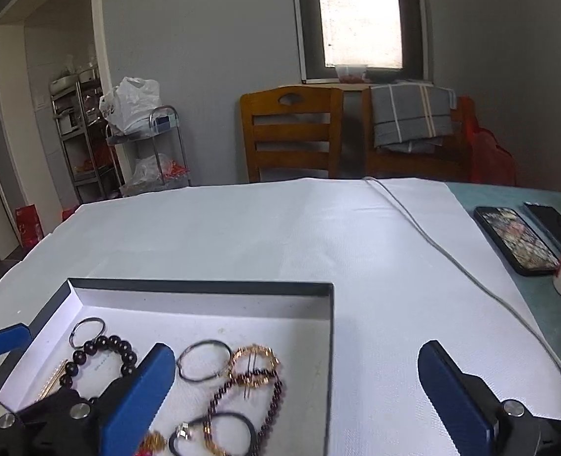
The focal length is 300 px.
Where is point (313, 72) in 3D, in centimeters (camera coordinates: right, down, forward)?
(13.3, -67.3, 118.3)

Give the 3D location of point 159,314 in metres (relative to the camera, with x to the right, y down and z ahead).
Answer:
(-0.122, 0.084, 0.279)

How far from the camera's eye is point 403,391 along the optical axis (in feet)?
0.596

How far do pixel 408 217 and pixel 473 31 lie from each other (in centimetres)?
103.6

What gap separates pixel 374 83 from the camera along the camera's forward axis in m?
1.083

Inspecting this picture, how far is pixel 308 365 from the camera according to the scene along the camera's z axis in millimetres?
212

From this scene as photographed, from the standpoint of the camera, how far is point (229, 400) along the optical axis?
7.49 inches

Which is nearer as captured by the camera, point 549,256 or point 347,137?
point 549,256

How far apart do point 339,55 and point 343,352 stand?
1264 mm

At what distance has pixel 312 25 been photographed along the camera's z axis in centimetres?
108.2

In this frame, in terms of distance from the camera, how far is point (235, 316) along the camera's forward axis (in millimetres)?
266

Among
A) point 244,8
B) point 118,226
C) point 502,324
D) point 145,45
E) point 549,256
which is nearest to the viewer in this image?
point 502,324

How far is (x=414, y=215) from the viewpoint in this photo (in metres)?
0.399

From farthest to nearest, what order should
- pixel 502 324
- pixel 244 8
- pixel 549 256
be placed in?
pixel 244 8 > pixel 549 256 > pixel 502 324

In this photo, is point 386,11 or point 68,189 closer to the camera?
point 386,11

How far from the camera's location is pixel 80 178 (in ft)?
7.160

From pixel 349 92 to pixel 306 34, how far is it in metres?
0.357

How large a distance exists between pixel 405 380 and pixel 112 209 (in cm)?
60.4

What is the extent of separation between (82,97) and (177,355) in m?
2.496

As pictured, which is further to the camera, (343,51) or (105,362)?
(343,51)

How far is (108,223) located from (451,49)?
127.2cm

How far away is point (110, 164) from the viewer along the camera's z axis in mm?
2183

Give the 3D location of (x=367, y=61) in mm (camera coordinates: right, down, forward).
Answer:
(358, -728, 1131)
